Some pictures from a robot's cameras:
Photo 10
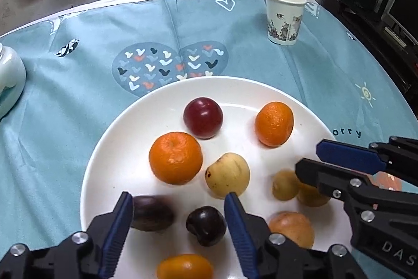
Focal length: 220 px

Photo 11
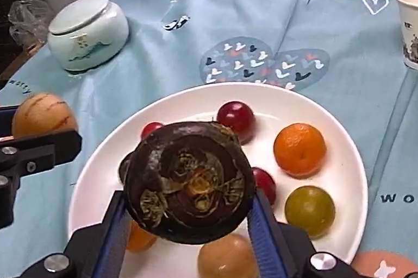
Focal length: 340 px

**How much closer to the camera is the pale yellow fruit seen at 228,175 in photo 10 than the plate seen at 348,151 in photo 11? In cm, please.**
8.1

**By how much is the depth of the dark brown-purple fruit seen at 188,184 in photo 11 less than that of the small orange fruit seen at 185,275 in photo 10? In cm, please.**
2.4

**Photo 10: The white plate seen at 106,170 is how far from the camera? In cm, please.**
18.9

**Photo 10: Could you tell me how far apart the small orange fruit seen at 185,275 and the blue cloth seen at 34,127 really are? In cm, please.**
24.5

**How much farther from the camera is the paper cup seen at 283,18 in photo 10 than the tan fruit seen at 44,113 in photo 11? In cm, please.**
11.2

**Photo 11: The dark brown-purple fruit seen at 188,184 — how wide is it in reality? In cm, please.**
4.3

